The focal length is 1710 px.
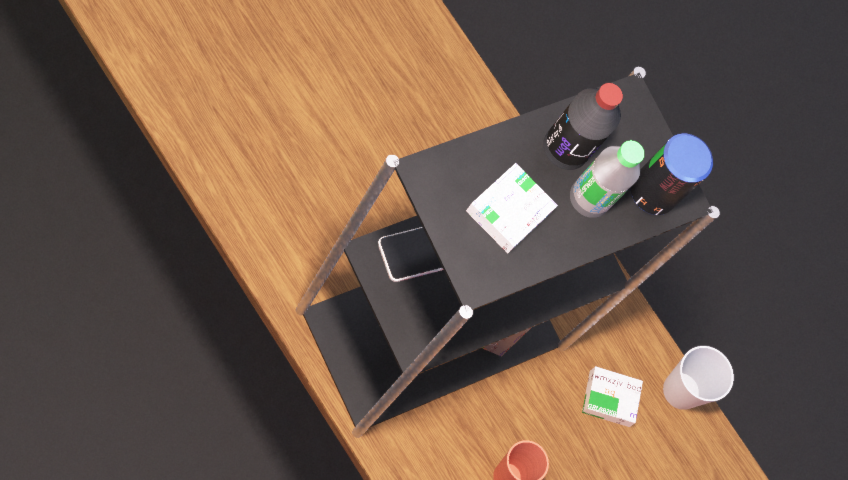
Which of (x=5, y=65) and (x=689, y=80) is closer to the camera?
(x=5, y=65)

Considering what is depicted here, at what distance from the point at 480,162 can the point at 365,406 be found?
629 millimetres

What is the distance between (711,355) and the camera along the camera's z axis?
277.9 cm

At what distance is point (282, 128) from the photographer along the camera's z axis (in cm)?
282.2

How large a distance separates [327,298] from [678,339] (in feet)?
3.638

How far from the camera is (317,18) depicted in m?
2.910

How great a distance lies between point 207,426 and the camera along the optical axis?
3.276 metres

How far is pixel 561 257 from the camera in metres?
2.178

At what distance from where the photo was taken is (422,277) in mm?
2452

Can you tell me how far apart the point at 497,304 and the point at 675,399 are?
0.478 metres

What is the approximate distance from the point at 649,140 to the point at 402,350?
45.7 cm

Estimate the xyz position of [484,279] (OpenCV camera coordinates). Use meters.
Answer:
(0.076, 0.049, 2.140)

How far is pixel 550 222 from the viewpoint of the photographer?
2.191 m

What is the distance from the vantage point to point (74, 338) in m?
3.269

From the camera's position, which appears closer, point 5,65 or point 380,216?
point 380,216

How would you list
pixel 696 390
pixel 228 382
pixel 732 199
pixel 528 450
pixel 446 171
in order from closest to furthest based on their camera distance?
pixel 446 171, pixel 528 450, pixel 696 390, pixel 228 382, pixel 732 199

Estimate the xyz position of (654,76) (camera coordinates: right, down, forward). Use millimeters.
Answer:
(513, -364, 3811)
